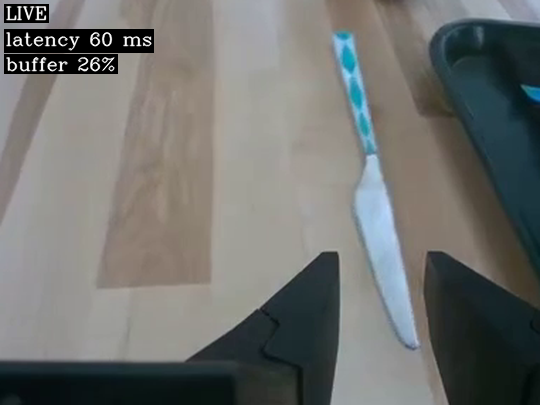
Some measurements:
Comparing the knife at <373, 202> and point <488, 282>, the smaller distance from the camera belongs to point <488, 282>.
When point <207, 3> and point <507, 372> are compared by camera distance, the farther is point <207, 3>.
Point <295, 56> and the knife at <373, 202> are 13.5 cm apart.
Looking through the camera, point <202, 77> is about 29.4 cm away.
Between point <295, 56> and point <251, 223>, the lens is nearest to point <251, 223>.
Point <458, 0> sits 39.8 cm from the camera.
